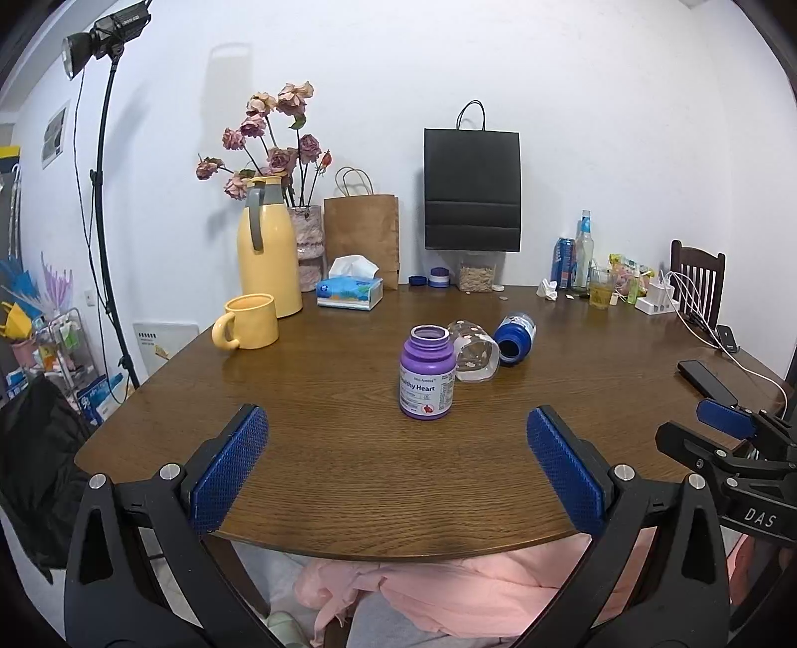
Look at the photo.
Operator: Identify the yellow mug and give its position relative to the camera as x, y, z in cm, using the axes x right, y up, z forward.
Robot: -25.1, -1.0, 48.1
